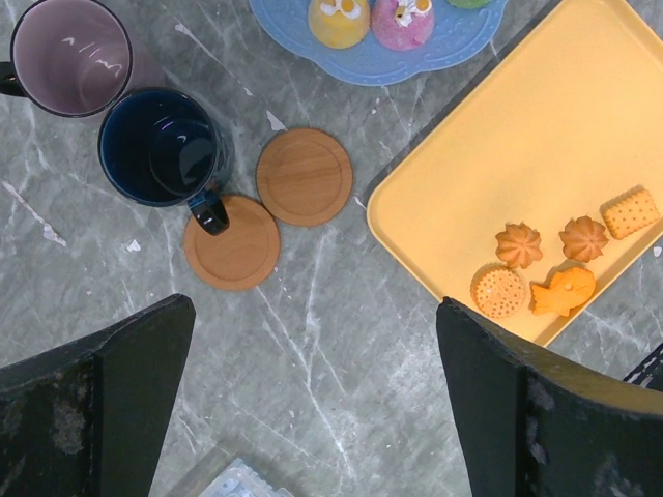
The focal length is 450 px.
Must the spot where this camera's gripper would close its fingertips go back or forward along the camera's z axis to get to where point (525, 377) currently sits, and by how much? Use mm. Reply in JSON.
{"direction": "back", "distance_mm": 66}

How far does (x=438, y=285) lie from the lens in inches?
16.88

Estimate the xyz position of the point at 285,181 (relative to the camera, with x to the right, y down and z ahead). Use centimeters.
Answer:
(-4.3, -6.2, 41.5)

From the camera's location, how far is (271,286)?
1.409ft

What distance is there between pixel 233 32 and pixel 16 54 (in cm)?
17.4

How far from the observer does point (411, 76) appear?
0.415 m

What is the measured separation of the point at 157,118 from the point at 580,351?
45.2 cm

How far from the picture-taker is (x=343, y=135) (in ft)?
1.373

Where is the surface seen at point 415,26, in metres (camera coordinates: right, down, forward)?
(0.072, -0.188, 0.379)

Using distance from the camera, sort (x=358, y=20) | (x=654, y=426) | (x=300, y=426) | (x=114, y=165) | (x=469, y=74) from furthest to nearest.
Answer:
1. (x=300, y=426)
2. (x=469, y=74)
3. (x=358, y=20)
4. (x=114, y=165)
5. (x=654, y=426)

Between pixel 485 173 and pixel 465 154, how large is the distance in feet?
0.084

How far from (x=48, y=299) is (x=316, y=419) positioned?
28.6cm

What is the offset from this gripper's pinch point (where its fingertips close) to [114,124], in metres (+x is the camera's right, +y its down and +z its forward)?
(-0.158, -0.112, 0.188)

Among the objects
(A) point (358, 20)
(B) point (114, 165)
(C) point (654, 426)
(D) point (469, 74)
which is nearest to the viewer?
(C) point (654, 426)

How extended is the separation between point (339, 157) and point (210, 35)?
6.41 inches

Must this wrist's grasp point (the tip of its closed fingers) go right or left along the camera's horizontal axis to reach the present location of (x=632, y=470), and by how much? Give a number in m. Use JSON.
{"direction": "right", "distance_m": 0.044}

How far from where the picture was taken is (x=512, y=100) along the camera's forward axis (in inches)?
16.32

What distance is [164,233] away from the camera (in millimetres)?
424

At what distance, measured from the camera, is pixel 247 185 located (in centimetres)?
42.1

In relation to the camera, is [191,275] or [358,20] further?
[191,275]

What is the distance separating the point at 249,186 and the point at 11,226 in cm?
23.0

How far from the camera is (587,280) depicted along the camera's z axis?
41.3 centimetres

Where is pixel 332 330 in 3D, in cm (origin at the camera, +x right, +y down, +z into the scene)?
(0.1, 8.0, 43.4)

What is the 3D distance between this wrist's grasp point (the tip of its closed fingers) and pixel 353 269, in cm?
28.1

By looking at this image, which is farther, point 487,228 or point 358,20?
point 487,228

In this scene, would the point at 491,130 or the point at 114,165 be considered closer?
the point at 114,165

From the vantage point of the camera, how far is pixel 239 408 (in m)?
0.440
